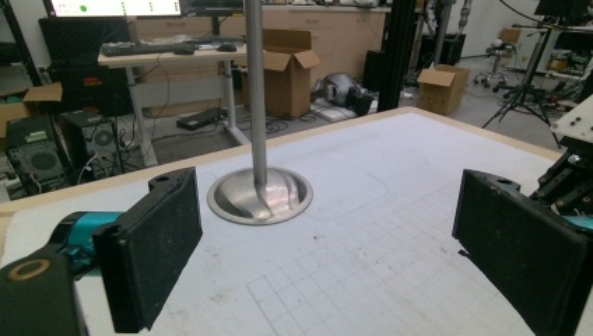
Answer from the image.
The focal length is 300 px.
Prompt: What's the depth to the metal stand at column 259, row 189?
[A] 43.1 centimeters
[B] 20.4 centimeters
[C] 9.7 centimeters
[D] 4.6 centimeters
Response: A

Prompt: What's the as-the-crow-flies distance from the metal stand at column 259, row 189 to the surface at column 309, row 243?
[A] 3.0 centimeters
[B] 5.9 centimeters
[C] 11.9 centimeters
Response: C

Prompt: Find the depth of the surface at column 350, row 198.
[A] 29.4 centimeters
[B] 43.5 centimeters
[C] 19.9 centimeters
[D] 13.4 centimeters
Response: B

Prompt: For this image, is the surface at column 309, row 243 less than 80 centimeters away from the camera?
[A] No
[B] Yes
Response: B

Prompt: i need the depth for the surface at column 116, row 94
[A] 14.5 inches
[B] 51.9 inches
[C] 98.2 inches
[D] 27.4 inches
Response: C

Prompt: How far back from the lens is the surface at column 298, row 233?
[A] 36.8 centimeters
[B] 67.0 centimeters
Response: A

